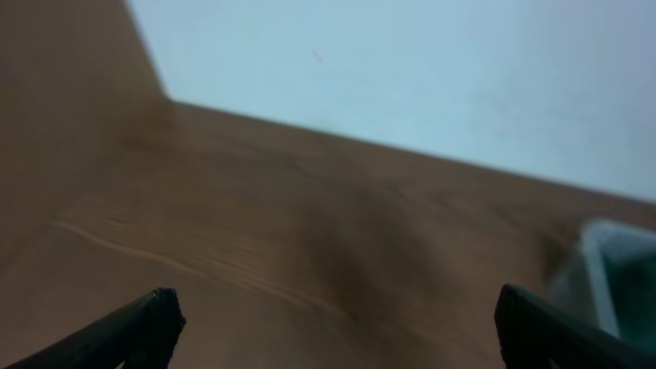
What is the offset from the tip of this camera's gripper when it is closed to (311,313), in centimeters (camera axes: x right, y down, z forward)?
(-2.6, 14.2, 36.2)

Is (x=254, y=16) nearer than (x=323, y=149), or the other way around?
(x=254, y=16)

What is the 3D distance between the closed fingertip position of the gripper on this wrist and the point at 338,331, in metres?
0.38

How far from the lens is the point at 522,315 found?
0.269 ft

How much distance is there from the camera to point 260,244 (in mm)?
521

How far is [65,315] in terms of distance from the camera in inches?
17.58

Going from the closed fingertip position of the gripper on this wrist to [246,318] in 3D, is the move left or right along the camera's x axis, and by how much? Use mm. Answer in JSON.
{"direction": "left", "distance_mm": 113}

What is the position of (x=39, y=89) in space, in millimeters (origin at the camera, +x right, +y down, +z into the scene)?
(-426, -140, 482)

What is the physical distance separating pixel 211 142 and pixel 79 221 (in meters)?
0.26

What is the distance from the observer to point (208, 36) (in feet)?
1.95

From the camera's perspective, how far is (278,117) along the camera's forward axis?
2.274ft

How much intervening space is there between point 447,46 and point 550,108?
195 mm

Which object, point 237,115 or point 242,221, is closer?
point 242,221

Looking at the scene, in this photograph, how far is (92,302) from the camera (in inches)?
17.99

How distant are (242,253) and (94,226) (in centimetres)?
25.1

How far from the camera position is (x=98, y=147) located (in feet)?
1.96

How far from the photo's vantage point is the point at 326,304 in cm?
46.4

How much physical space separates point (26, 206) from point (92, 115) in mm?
177

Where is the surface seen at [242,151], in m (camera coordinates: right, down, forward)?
(-0.171, -0.066, 0.645)

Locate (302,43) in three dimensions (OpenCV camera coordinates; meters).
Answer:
(-0.047, -0.237, 0.556)

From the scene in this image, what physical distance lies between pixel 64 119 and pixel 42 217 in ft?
0.53

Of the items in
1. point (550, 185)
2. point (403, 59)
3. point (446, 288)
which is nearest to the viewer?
point (446, 288)

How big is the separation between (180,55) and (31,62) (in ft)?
0.77

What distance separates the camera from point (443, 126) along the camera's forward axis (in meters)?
0.60

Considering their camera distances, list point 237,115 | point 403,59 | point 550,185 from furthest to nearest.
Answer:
point 237,115, point 550,185, point 403,59

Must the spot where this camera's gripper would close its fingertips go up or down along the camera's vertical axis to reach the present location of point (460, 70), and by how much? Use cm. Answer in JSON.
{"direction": "up", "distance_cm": 21.3}

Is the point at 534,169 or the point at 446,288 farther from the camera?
the point at 534,169
